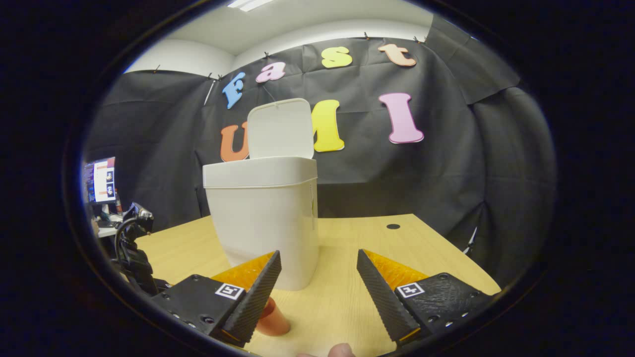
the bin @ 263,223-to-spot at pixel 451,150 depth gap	29.8 cm.
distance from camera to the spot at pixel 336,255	39.9 cm.
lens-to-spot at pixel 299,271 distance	25.6 cm.
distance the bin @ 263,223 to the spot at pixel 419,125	73.4 cm.
